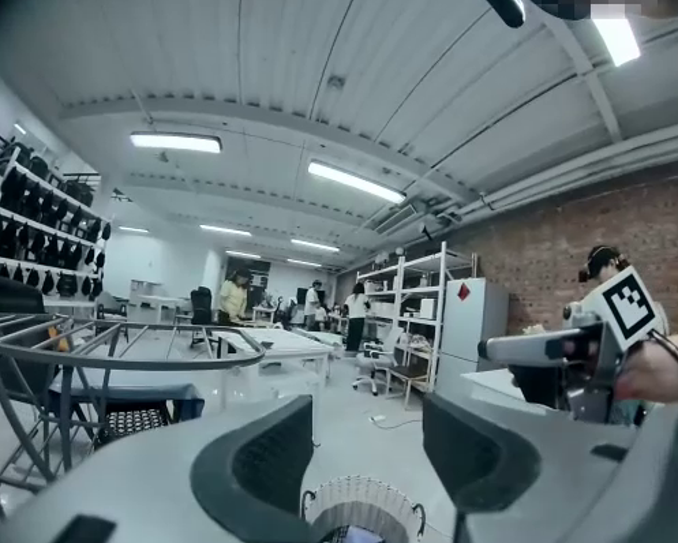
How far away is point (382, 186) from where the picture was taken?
2370 millimetres

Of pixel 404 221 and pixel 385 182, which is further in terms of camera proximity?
pixel 404 221

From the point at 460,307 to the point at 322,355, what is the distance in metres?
1.569

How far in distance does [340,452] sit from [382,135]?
117.35 inches

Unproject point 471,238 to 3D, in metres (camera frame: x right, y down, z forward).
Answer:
(1.943, -0.540, 2.674)

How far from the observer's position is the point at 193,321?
3.430m

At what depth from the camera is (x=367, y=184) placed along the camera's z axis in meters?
2.375

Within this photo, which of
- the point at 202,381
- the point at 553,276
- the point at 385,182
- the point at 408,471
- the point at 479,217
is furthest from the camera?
the point at 385,182

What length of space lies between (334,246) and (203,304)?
3.117 m

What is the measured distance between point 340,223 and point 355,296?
4.982 feet

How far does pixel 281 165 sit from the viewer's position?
2858mm

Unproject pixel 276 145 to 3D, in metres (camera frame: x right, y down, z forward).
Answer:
(-0.818, -1.597, 2.421)

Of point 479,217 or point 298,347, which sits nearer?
point 298,347

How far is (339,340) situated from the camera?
2.637 m

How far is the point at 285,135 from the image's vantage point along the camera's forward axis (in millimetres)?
2241

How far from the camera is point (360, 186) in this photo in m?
2.426

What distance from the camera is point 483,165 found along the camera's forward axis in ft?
6.551

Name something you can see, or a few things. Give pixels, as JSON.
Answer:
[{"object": "basket", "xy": [363, 530]}]
